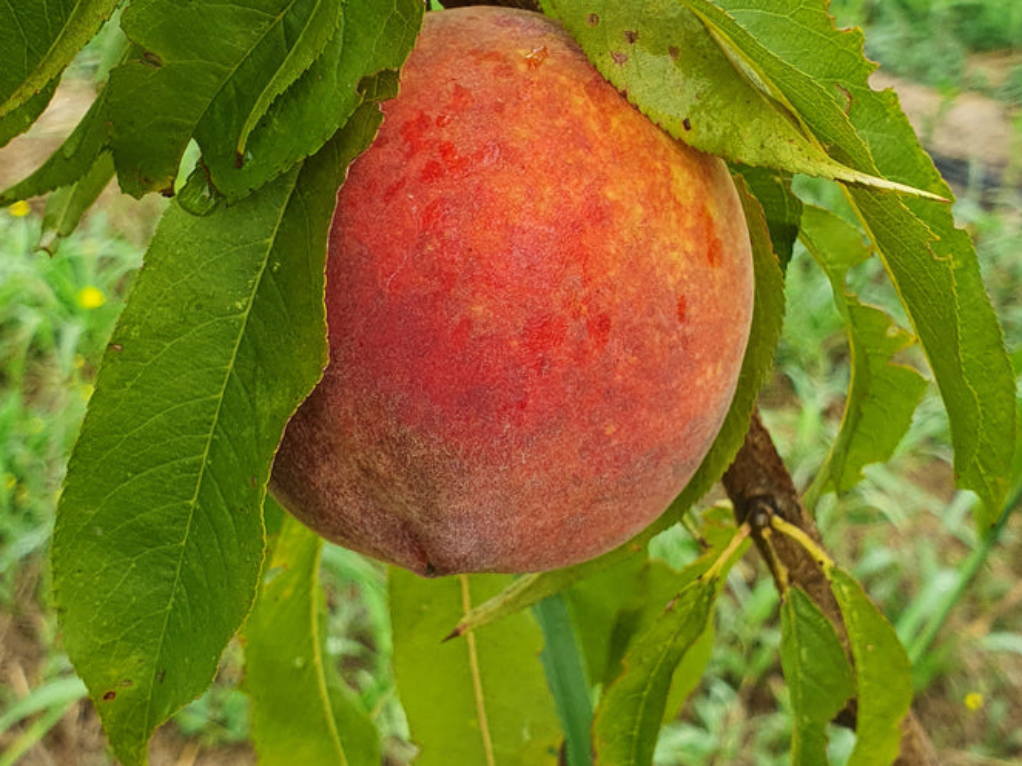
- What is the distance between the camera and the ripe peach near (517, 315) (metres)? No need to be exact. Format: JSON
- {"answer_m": 0.28}
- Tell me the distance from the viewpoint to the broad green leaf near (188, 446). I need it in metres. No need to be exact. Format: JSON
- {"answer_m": 0.27}
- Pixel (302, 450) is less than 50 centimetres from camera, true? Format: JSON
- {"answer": true}
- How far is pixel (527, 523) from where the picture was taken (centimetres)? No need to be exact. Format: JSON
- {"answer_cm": 29}
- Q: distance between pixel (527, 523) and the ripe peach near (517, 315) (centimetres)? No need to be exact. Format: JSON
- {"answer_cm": 3}
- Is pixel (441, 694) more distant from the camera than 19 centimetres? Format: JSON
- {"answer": true}
